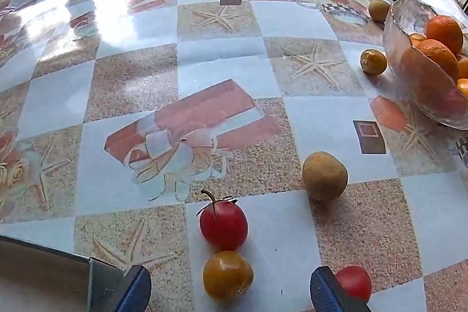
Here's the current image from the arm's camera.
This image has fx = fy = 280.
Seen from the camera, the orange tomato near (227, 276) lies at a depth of 4.4 inches.
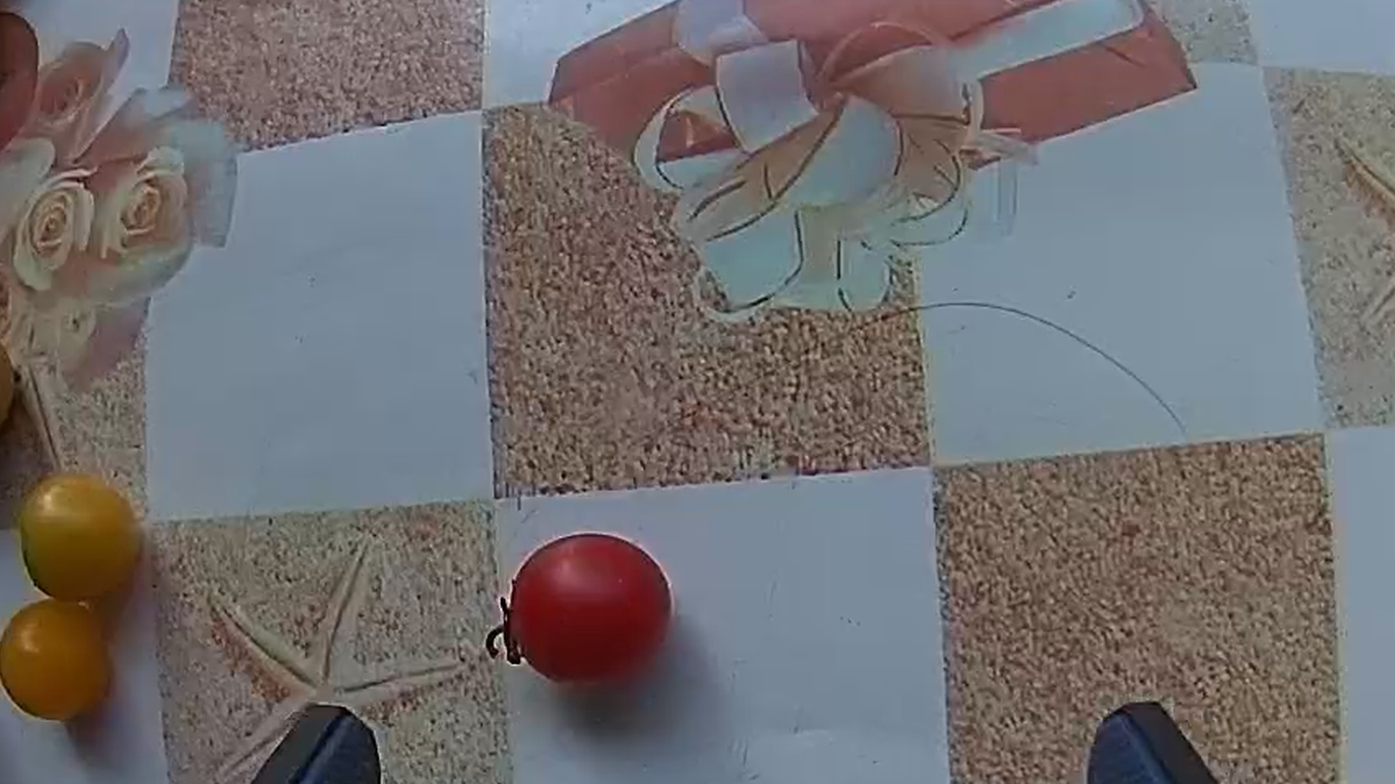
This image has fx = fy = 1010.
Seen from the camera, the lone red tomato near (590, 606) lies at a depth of 5.2 inches.
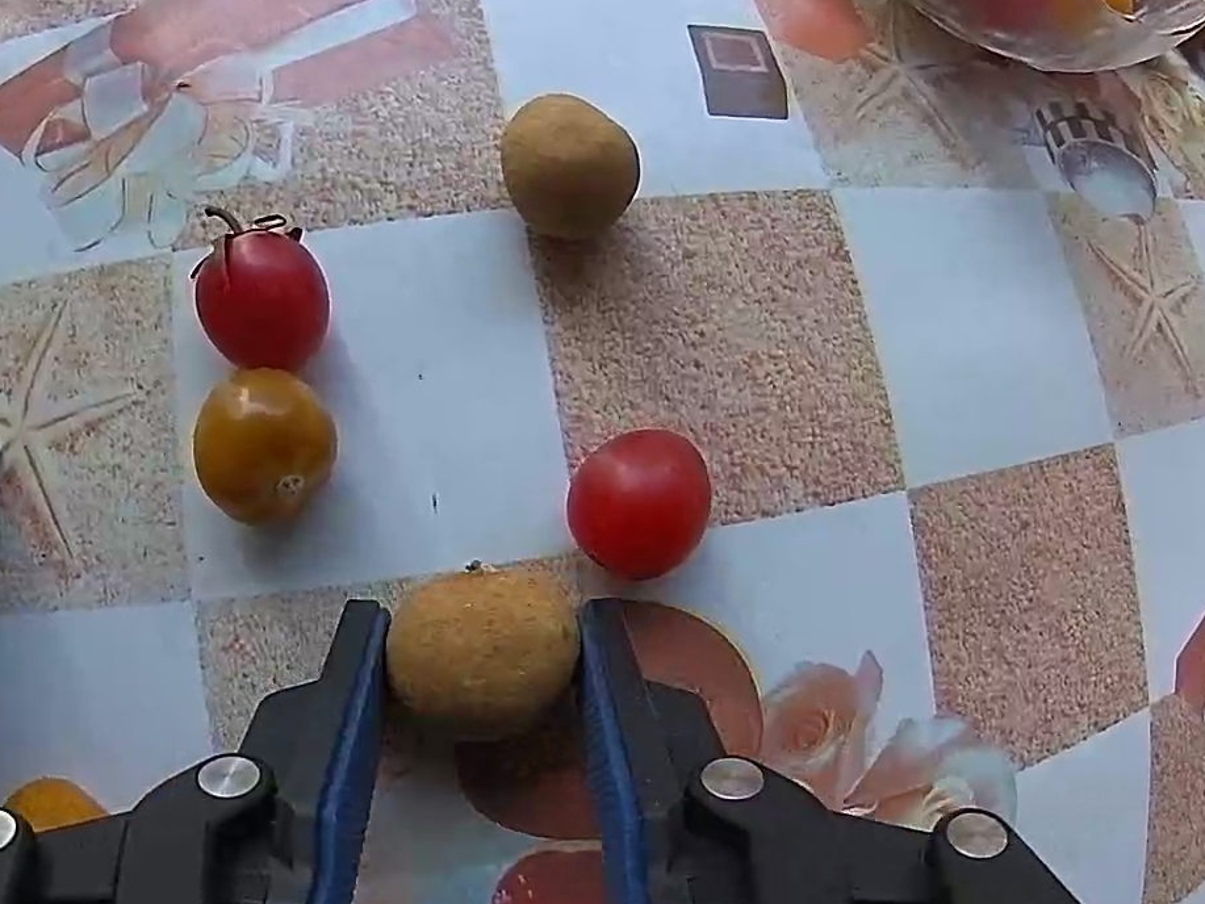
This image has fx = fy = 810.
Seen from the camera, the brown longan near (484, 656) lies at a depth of 4.2 inches.
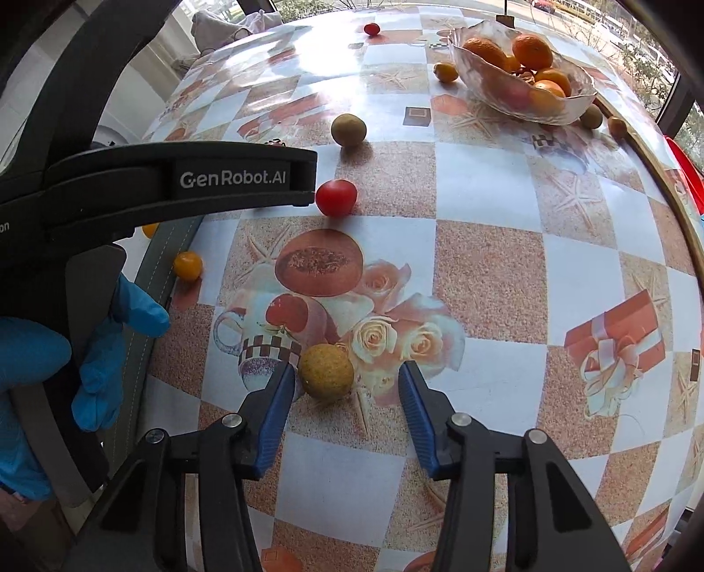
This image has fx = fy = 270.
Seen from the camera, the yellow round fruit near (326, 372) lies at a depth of 4.4 inches.
